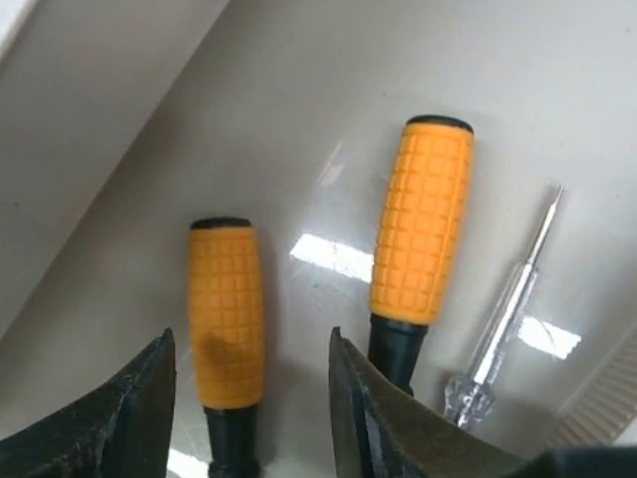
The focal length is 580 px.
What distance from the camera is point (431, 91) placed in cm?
17.1

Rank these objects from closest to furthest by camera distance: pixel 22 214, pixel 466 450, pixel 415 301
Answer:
pixel 466 450
pixel 22 214
pixel 415 301

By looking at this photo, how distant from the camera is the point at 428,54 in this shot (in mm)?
172

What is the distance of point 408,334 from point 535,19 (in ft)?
0.309

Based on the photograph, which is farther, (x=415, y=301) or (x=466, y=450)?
(x=415, y=301)

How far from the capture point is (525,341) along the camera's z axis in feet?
0.525

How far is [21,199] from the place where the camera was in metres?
0.100

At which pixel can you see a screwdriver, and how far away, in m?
[225, 317], 0.159 m

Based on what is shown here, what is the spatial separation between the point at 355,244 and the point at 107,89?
0.292ft

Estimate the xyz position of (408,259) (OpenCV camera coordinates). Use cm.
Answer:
(2.3, 0.6, 15.3)

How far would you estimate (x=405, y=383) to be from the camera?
15.9 cm

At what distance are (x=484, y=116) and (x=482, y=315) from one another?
0.056 m

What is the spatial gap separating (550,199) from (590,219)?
0.012 meters

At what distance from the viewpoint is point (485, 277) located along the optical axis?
0.536 ft

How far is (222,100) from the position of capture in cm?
18.1

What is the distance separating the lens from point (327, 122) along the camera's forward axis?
175 millimetres

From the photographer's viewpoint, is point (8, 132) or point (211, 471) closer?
point (8, 132)

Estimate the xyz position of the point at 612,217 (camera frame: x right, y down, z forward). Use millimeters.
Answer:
(78, -6, 159)
